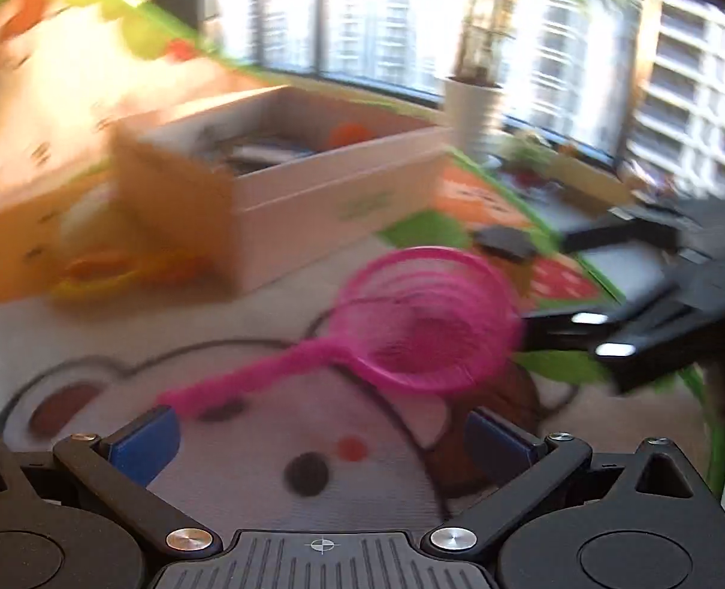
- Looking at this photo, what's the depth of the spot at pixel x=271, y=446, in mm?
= 169
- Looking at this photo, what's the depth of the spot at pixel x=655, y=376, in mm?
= 139
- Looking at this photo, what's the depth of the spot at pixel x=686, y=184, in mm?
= 1569
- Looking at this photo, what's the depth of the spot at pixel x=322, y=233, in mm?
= 262
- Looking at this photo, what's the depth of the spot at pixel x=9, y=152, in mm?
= 455
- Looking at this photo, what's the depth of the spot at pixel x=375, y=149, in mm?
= 266
